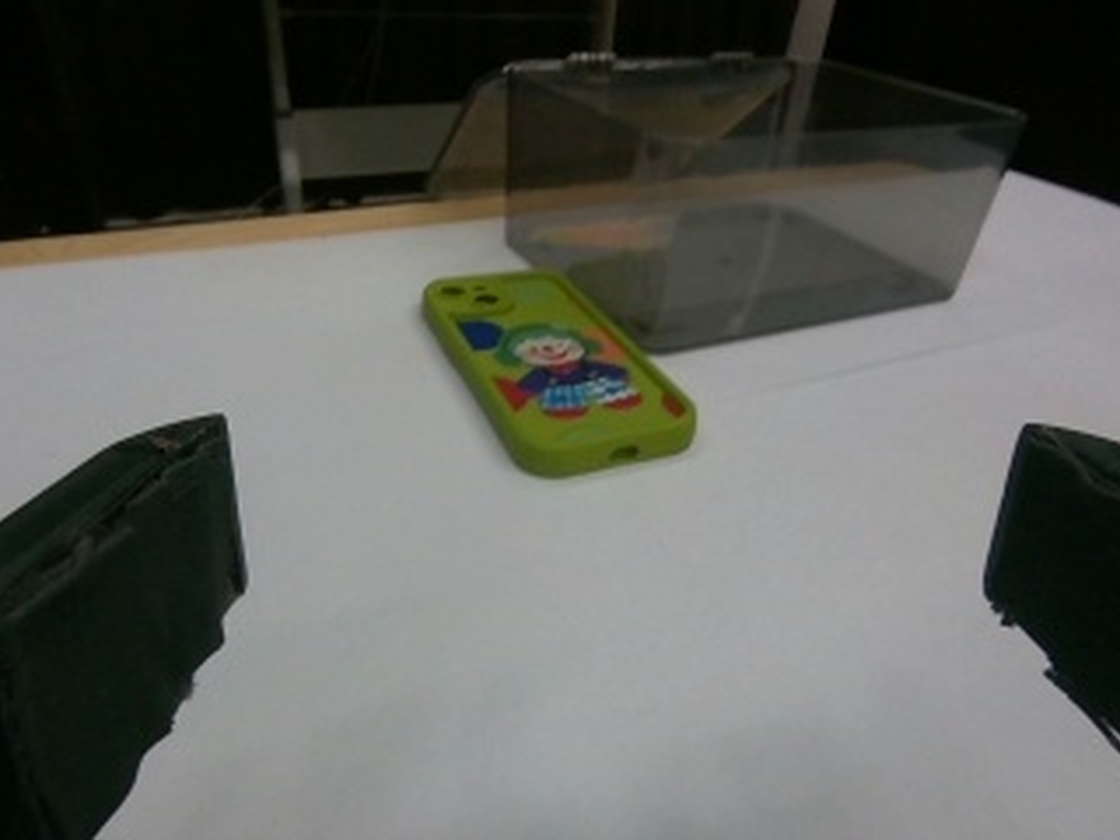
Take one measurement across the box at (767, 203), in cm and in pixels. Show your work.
Actual span: about 25.5 cm
Opposite edges: (509, 203), (988, 203)
Span in pixels = 988 - 509 = 479 px
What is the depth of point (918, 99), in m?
0.433
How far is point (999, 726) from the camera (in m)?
0.200
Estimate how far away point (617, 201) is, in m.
0.335
